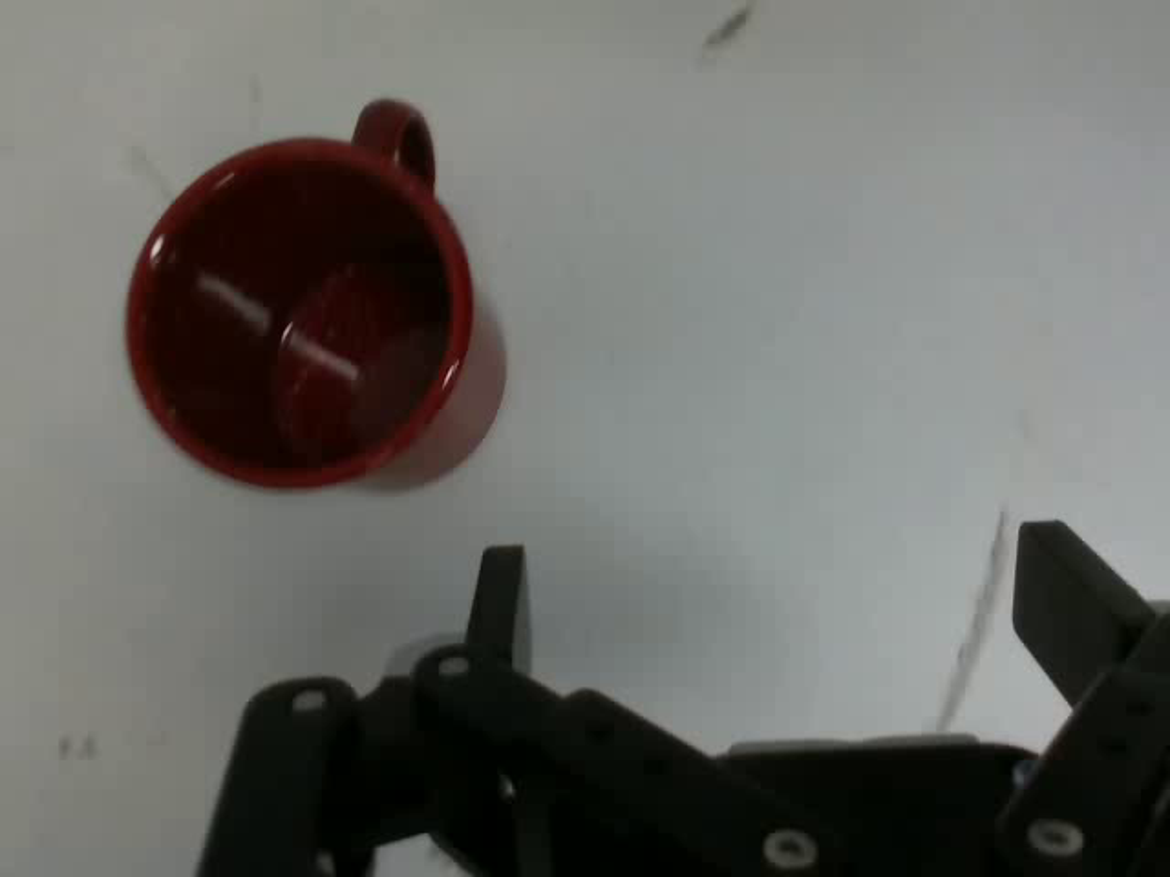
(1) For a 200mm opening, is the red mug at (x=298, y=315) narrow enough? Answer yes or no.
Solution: Yes
